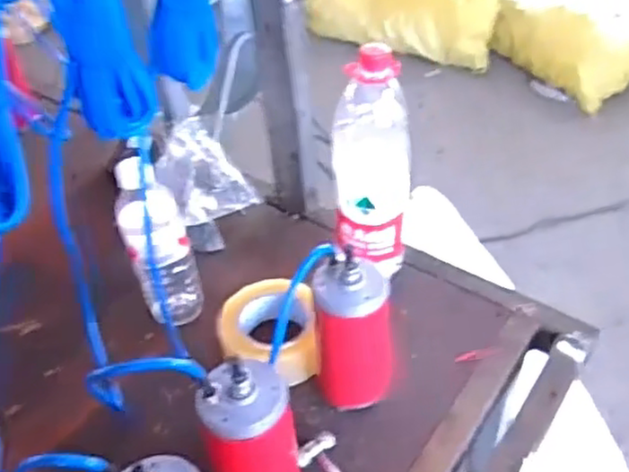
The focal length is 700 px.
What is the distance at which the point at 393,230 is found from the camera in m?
0.856

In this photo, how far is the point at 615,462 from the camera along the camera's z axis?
145.7 cm

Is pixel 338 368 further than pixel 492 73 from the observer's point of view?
No

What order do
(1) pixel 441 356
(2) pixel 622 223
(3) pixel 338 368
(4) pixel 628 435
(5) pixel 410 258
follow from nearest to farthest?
(3) pixel 338 368
(1) pixel 441 356
(5) pixel 410 258
(4) pixel 628 435
(2) pixel 622 223

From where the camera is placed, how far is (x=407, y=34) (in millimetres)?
2618

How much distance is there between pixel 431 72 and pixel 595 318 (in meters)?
1.220

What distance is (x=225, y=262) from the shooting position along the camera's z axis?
3.124 ft

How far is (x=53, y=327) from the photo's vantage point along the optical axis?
0.901m

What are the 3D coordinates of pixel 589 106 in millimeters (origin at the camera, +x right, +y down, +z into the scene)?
(957, -450, 2340)

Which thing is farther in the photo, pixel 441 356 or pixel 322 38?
pixel 322 38

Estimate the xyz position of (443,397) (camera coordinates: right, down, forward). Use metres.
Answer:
(0.148, 0.184, 0.794)

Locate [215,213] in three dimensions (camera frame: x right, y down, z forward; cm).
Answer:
(-13.3, -3.2, 97.9)

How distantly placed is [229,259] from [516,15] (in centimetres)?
204.8

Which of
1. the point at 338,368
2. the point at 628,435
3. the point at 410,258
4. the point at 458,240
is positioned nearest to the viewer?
the point at 338,368

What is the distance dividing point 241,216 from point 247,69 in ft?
0.684

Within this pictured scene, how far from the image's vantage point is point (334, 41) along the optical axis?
2.728 metres

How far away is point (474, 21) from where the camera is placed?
258.6cm

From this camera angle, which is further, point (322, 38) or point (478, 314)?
point (322, 38)

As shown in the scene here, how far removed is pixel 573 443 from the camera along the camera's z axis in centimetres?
146.4

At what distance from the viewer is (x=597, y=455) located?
145.9 cm

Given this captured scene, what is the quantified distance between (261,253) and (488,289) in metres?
0.306

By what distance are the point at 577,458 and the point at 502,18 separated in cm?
175.8

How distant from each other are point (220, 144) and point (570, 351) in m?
0.533
